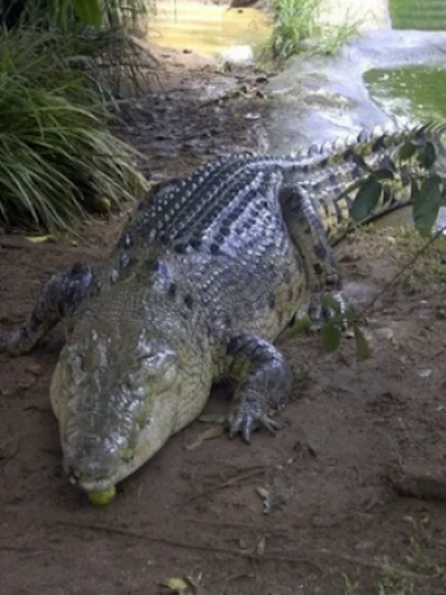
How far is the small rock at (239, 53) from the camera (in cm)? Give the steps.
Opposite edges: (219, 54), (254, 54)
Physical span ≈ 31.8 cm
Span in the image = 254 − 219 = 35 px
Focal length ≈ 1080 px
Distance from the camera = focal length × physical span ÷ span in the image = 1080 × 31.8 ÷ 35 = 981.3 cm
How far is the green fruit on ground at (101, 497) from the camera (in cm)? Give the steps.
Opposite edges: (87, 497), (116, 490)
Physical span ≈ 9.8 cm
Span in the image = √((116 − 87)² + (497 − 490)²) = 30 px
Distance from the camera = focal length × physical span ÷ span in the image = 1080 × 9.8 ÷ 30 = 352.8 cm
